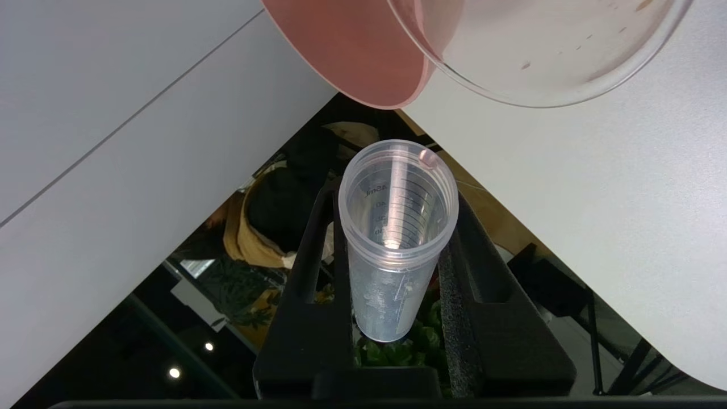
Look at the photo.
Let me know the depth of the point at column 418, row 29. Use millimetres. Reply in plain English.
The depth of the point at column 418, row 29 is 121 mm.

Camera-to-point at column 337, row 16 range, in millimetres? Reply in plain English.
In this image, the depth of the point at column 337, row 16 is roughly 263 mm.

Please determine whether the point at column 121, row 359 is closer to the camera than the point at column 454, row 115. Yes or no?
no

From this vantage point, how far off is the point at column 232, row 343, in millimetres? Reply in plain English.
The camera is separated from the point at column 232, row 343 by 2364 mm.

